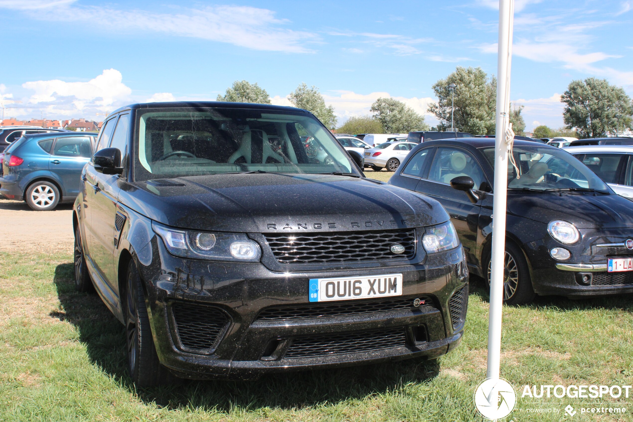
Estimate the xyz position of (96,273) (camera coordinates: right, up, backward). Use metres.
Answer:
(-1.75, -0.50, -4.26)

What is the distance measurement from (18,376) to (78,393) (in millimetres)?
547

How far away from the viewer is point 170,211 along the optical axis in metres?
2.71

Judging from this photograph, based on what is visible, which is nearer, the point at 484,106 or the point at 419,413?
the point at 419,413

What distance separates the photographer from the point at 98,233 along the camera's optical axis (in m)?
4.11

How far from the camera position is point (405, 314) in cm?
270

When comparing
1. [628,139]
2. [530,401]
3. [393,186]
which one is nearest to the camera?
[530,401]

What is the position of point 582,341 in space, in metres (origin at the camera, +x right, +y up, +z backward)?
(1.95, -0.95, -3.94)

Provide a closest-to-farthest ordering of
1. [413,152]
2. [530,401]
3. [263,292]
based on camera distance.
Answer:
[263,292], [530,401], [413,152]

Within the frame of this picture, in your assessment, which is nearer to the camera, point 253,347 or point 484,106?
point 253,347

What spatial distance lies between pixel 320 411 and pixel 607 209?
11.2 feet

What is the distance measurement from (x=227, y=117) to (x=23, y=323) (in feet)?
7.68

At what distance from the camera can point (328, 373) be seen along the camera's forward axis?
3301mm

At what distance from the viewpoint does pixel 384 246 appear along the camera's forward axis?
2758mm

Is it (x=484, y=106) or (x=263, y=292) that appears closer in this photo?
(x=263, y=292)

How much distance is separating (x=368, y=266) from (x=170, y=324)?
99 cm

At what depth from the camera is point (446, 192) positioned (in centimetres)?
586

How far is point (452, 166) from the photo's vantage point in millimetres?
5945

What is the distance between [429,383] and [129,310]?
1.80 metres

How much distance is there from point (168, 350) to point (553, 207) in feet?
11.9

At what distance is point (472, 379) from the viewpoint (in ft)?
10.6

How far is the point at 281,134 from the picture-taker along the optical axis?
13.5ft

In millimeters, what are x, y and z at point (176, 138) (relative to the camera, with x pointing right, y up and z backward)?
(-969, 501, -3719)
